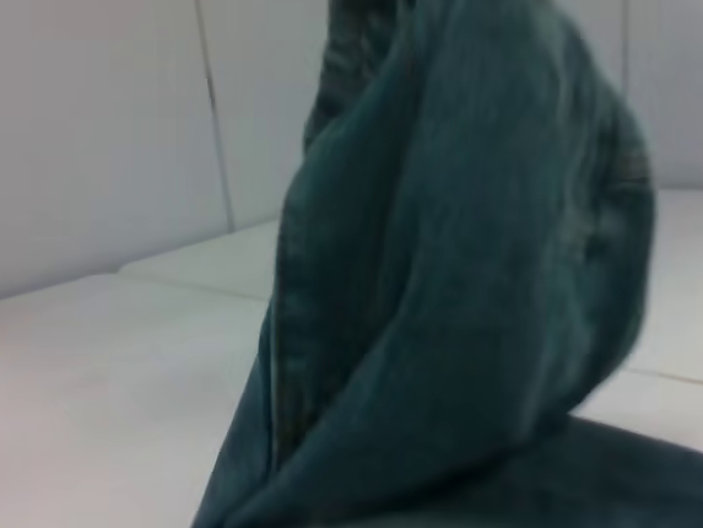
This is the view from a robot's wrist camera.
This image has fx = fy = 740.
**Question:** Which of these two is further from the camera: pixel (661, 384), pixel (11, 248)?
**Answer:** Pixel (11, 248)

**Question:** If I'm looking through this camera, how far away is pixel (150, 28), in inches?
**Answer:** 34.8 inches

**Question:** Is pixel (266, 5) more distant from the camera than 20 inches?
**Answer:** Yes

